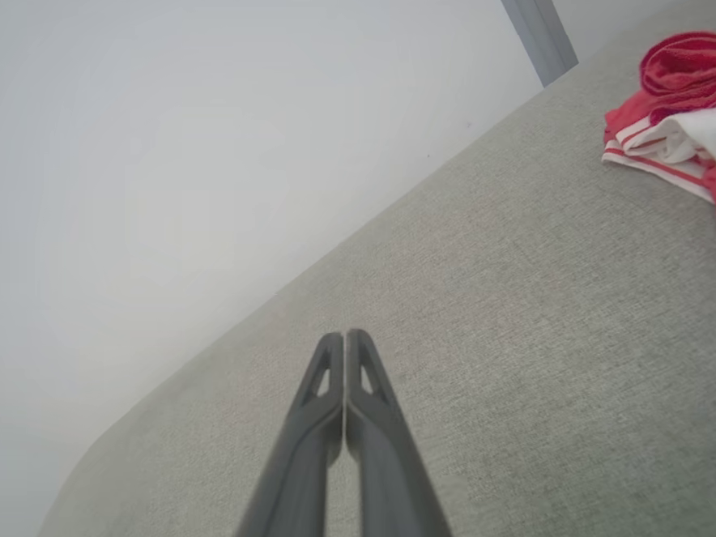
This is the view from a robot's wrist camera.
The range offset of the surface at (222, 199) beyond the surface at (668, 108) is 34.1 centimetres.
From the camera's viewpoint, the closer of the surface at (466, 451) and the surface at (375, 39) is the surface at (466, 451).
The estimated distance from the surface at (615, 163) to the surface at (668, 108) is 5.3 centimetres.
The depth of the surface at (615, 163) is 25.4 centimetres.
